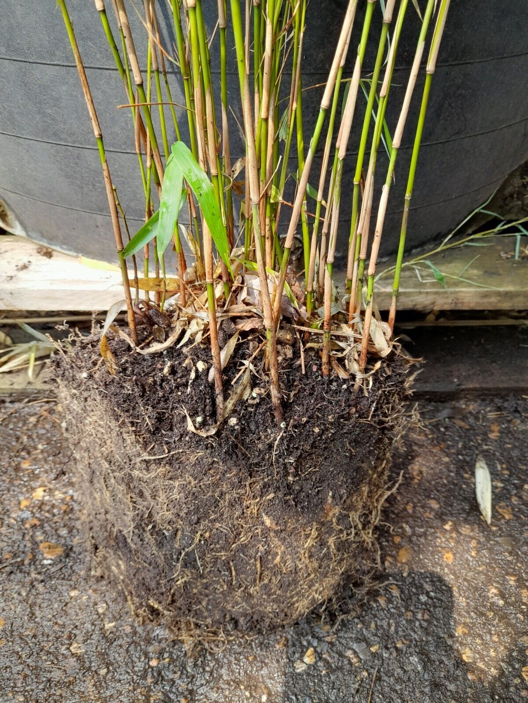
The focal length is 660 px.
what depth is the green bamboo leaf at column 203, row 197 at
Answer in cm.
50.1 cm
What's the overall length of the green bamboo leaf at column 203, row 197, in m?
0.110 m
